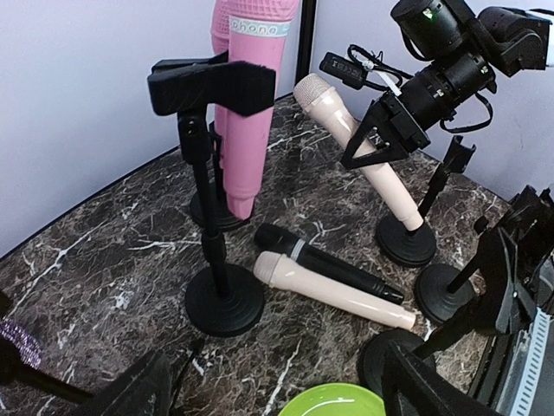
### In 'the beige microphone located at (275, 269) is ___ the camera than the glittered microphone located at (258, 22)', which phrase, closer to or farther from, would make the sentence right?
farther from

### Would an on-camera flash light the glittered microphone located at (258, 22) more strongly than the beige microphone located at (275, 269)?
yes

